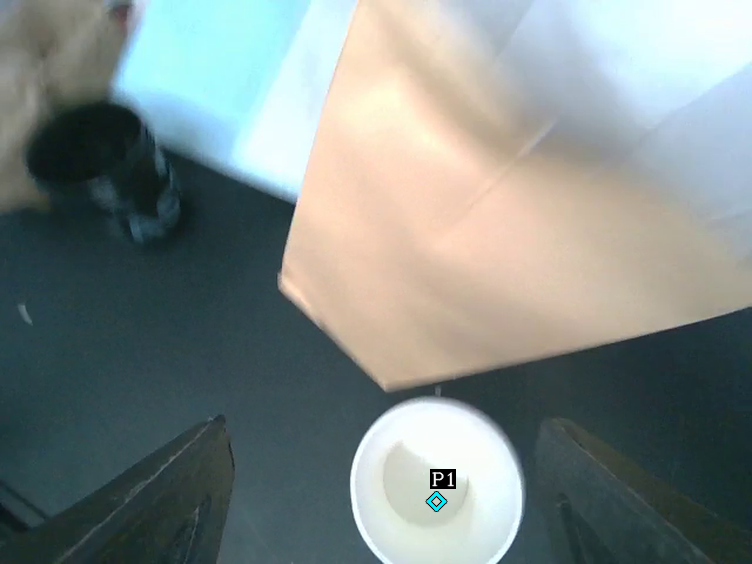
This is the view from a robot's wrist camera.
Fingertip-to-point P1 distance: 0.260 m.
